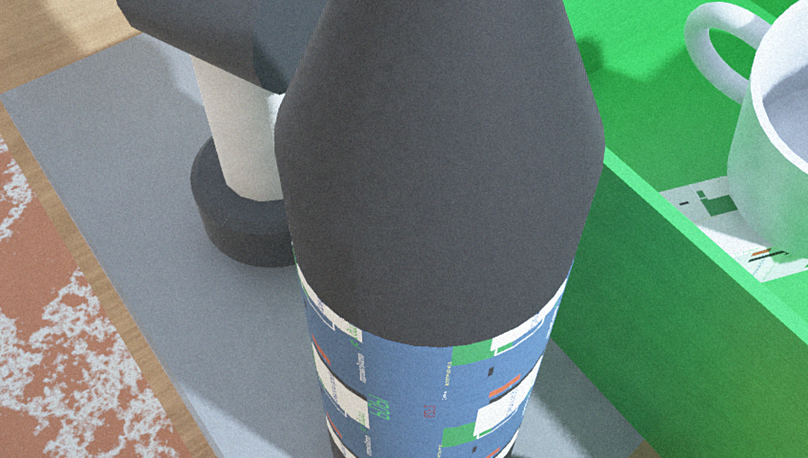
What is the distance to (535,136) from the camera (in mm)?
154

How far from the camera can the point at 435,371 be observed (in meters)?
0.20

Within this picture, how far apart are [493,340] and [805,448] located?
0.408 ft

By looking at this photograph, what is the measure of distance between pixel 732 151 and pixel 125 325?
0.65 m

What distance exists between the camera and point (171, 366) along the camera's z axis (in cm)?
35.3

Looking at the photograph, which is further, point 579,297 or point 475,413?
point 579,297

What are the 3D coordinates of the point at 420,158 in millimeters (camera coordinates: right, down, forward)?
(3, -13, 151)

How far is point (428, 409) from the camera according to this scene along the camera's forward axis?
0.730ft

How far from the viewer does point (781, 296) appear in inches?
14.63

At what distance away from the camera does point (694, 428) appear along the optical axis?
0.978 feet

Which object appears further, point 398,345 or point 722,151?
point 722,151

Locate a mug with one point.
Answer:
[756,146]

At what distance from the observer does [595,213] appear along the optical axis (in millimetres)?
284

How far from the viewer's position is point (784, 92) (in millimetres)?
356

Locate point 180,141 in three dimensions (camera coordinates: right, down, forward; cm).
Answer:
(-12.0, -4.7, 43.0)

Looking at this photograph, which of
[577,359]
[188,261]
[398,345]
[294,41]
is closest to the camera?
[398,345]

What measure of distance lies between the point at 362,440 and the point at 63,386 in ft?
3.61

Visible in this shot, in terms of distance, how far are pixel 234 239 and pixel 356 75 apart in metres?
0.23
